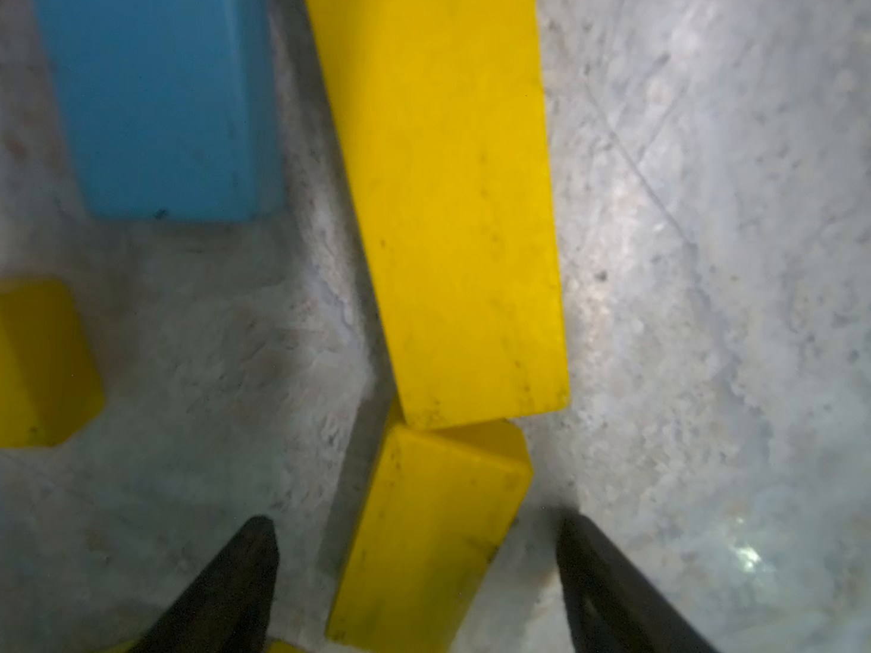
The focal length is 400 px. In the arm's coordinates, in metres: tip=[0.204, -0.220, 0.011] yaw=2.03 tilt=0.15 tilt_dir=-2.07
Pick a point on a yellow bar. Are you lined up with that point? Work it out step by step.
Yellow bar: pixel (421, 12)
Where the gripper would land: (418, 526)
Gap right in the picture ≈ 0.002 m
Gap up in the picture ≈ 0.096 m
Picture right, in the arm's axes = (cos(yaw), sin(yaw)) = (cos(2.03), sin(2.03)) = (-0.443, 0.896)
Picture up, in the arm's axes = (-sin(yaw), cos(yaw)) = (-0.896, -0.443)
Move = gap right × picture right + gap up × picture up = 0.002 × (-0.443, 0.896) + 0.096 × (-0.896, -0.443) = (-0.087, -0.041) m
Goal = tip + move = (0.204, -0.220) + (-0.087, -0.041) = (0.117, -0.261) m
Distance to move = √((-0.087)² + (-0.041)²) = 0.096 m
Lined up (within 0.02 m)? 0.096 ≥ 0.02, so no
